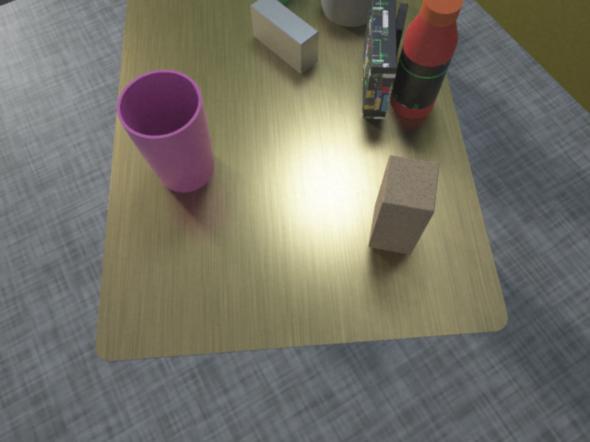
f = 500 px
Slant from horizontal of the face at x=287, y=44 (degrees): 90
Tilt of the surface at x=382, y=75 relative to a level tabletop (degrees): 90
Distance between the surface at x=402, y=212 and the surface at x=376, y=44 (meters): 0.16
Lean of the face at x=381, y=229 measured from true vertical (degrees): 0
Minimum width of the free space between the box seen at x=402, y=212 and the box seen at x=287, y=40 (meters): 0.16
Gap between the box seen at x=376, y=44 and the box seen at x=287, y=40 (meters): 0.05
